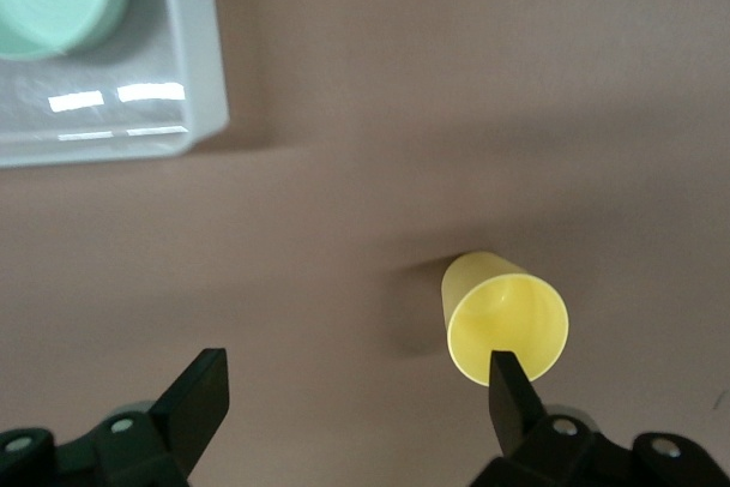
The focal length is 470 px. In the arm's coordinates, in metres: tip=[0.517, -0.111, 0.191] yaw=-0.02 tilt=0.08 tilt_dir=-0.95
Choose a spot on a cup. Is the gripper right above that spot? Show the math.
Cup: pixel (499, 307)
Where the gripper would land: (362, 248)
Offset right in the image ≈ 0.104 m
Offset up in the image ≈ -0.048 m
Image right, in the arm's axes = (cos(yaw), sin(yaw)) = (cos(-0.02), sin(-0.02)) = (1.000, -0.020)
Image up, in the arm's axes = (-sin(yaw), cos(yaw)) = (0.020, 1.000)
Move = offset right × image right + offset up × image up = 0.104 × (1.000, -0.020) + (-0.048) × (0.020, 1.000) = (0.103, -0.050) m
Target = tip + move = (0.517, -0.111) + (0.103, -0.050) = (0.620, -0.161) m
Length of the move = √(0.103² + (-0.050)²) = 0.114 m
Lined up (within 0.02 m)? 0.114 ≥ 0.02, so no
